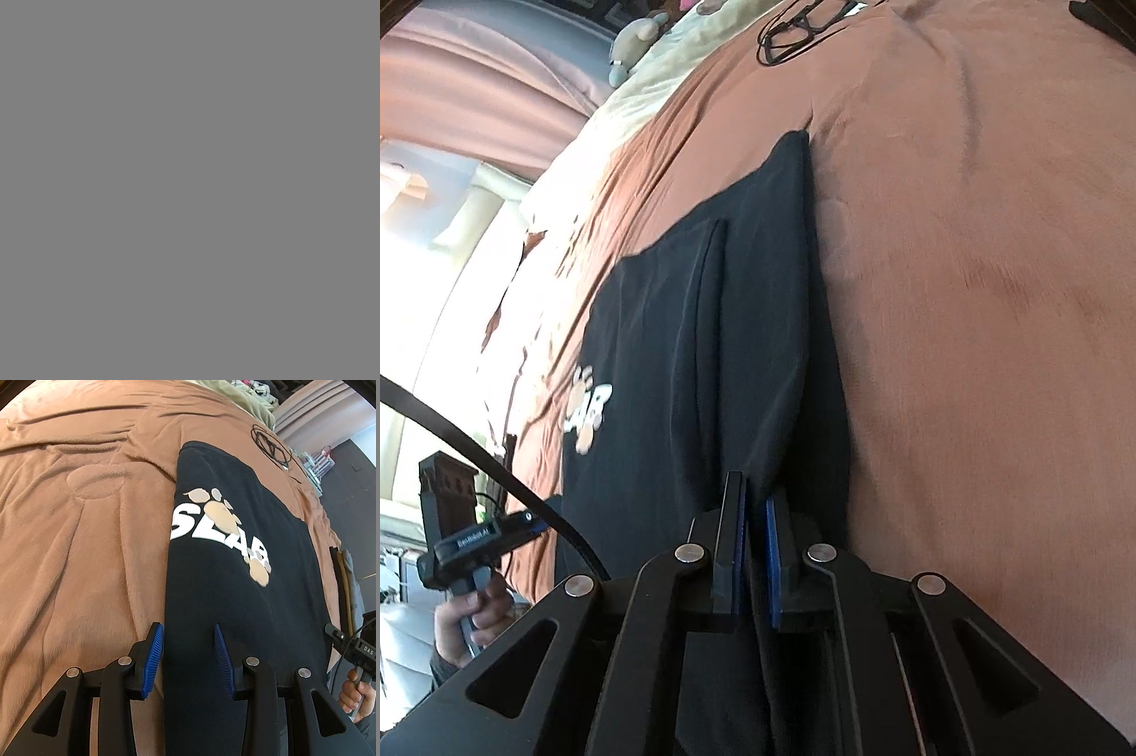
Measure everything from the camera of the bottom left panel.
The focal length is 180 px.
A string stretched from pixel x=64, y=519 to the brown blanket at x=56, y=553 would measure 28 mm.
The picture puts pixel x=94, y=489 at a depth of 123 mm.
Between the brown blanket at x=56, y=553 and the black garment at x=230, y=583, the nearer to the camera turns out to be the brown blanket.
